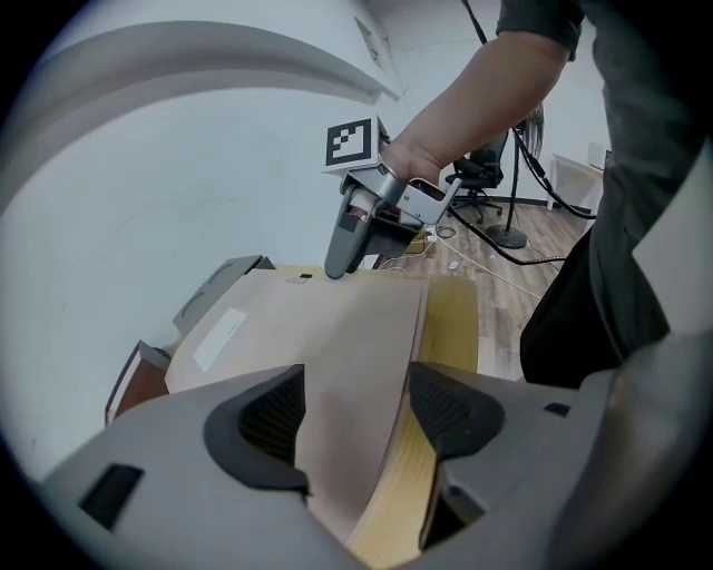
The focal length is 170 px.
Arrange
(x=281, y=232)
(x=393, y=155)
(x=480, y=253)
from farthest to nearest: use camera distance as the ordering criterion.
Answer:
(x=480, y=253) → (x=281, y=232) → (x=393, y=155)

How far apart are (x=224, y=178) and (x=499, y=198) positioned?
106.32 inches

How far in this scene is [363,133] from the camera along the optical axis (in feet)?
0.442

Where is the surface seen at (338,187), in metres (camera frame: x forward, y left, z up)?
(0.863, 0.105, 0.541)

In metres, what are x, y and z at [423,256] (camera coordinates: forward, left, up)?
(1.355, -0.566, 0.230)

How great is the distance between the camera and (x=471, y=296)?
20.3 centimetres

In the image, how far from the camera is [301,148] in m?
0.604

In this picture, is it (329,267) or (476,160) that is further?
(476,160)

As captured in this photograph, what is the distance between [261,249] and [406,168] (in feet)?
1.799

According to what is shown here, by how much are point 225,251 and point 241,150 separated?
0.339 metres

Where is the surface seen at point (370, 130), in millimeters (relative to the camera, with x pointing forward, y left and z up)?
(133, -13, 153)

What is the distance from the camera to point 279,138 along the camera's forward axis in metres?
0.503

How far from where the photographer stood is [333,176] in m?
0.817

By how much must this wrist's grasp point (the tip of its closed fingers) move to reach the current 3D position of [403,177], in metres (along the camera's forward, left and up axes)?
(0.042, -0.040, 0.162)

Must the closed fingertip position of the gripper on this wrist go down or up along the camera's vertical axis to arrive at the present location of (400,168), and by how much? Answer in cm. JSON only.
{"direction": "up", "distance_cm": 17.0}

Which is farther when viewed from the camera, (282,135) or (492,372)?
(492,372)

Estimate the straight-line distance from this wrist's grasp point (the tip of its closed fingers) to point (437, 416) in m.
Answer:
0.057

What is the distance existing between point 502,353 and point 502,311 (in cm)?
28.0

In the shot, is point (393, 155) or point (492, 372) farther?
point (492, 372)

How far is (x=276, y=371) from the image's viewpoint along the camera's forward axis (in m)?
0.074

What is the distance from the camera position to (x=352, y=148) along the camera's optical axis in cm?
14.1

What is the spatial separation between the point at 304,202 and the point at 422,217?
0.665 m

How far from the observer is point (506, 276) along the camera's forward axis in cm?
98.7

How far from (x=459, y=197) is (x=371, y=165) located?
7.358 ft

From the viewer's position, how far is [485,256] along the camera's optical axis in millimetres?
1166

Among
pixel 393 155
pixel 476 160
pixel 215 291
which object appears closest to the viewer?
pixel 393 155

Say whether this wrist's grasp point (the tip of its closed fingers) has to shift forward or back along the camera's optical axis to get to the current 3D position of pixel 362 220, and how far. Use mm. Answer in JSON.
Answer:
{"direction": "forward", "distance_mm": 60}
